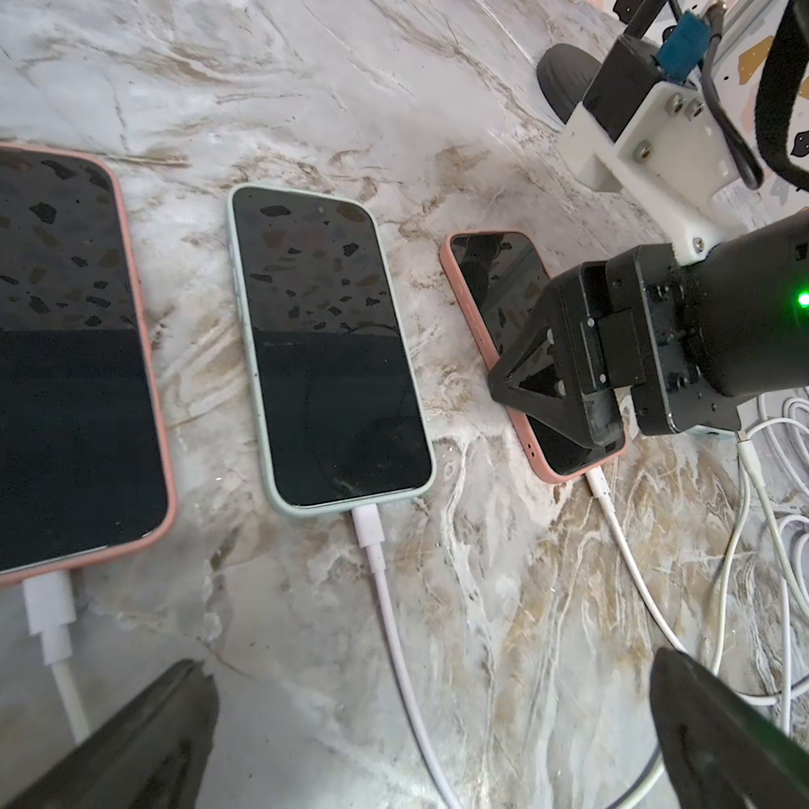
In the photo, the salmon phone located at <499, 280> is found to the right of the gripper.
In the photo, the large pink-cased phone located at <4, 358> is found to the left of the gripper.
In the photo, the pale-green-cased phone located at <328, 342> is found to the left of the gripper.
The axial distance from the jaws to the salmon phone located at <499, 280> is eight inches.
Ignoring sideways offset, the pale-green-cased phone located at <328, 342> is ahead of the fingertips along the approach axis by five inches.
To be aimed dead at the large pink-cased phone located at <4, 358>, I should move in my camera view up.
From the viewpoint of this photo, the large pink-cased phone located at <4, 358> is six inches away.
